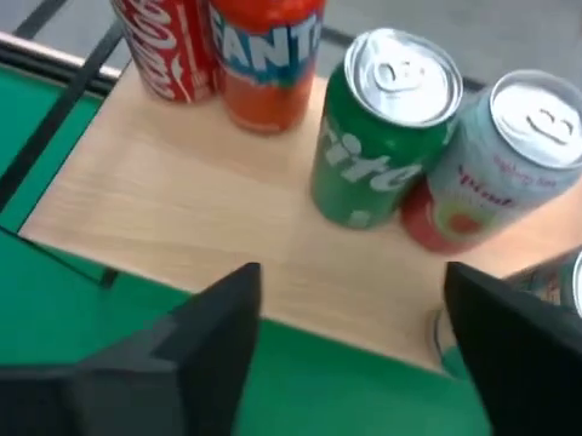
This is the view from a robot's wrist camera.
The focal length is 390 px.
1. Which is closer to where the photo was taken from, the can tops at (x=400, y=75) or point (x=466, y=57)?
the can tops at (x=400, y=75)
